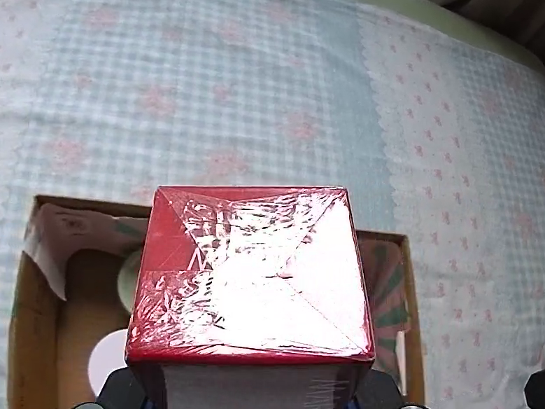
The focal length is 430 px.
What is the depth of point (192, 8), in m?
0.532
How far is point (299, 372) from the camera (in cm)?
6.6
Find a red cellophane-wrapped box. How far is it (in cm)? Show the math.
Position in the image: (252, 281)
Opposite edges: (129, 327), (372, 327)
Apparent span = 372 − 129 = 243 px
True span ≈ 4.0 cm
Distance = focal length × true span ÷ apparent span = 430 × 4.0 ÷ 243 = 7.1 cm
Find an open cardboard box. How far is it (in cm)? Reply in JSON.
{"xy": [36, 330], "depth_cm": 29.7}
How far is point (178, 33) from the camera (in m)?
0.514
